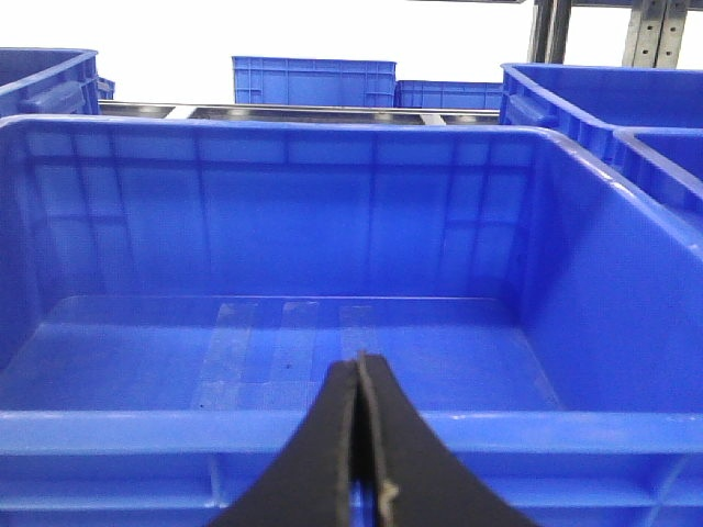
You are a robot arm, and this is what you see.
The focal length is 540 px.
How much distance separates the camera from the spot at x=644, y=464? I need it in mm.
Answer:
159 mm
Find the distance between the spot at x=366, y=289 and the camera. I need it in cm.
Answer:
48.8 cm
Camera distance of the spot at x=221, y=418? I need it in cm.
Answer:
15.1 cm
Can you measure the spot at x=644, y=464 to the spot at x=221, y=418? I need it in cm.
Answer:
12.2 cm
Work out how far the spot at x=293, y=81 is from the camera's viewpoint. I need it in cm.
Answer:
141.3 cm
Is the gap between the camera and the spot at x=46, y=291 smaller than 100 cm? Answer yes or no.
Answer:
Yes
